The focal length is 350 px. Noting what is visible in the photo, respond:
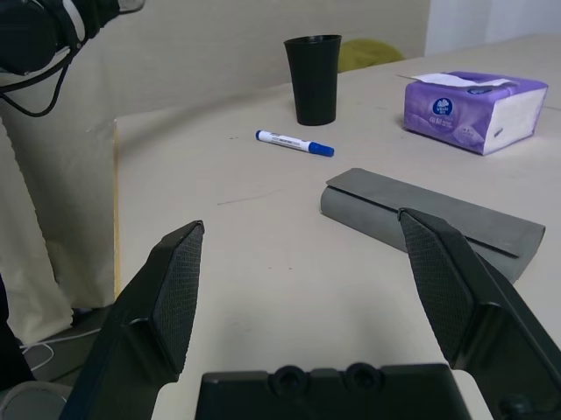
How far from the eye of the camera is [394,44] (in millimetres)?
1245

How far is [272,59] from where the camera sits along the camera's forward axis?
42.90 inches

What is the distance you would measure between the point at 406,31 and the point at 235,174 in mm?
1163

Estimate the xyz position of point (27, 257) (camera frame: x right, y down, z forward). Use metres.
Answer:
(-0.740, 0.143, 1.013)

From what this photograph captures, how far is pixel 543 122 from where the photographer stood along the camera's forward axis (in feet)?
1.439

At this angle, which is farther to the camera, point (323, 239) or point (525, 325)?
point (323, 239)

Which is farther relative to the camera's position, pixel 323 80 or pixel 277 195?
pixel 323 80

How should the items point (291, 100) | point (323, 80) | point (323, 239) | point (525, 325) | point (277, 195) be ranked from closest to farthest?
point (525, 325)
point (323, 239)
point (277, 195)
point (323, 80)
point (291, 100)

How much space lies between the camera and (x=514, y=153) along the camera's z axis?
0.378m

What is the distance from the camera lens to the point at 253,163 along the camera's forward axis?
429 mm

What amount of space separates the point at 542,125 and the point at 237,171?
1.282 ft

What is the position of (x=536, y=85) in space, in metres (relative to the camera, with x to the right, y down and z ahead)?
(0.287, -0.138, 0.376)

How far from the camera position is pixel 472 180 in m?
0.338

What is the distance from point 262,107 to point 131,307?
0.599m

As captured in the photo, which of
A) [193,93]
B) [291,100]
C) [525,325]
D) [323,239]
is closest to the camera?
[525,325]

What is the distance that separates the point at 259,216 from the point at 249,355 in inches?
5.80

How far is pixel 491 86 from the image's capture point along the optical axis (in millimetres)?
373

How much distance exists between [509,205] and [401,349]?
0.187 m

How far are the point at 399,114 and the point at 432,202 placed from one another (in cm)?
31.5

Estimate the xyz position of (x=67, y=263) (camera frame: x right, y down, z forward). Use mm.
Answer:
(-692, 179, 1128)

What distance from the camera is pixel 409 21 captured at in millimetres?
1240

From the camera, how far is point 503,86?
0.366 m

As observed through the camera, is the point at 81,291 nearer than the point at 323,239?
No
